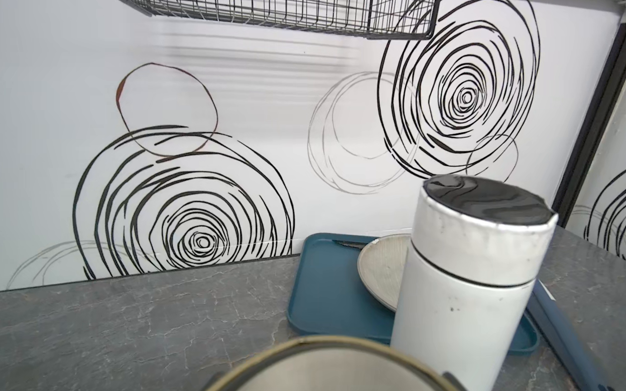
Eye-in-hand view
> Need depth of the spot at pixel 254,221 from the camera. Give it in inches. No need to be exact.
20in
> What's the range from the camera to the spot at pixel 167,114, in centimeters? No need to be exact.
44cm
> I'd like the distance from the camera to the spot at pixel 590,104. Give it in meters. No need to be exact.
0.59m
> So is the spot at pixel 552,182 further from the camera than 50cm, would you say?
yes
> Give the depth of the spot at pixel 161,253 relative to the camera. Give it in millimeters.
493mm
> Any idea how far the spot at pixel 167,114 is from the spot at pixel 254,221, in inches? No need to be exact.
8in
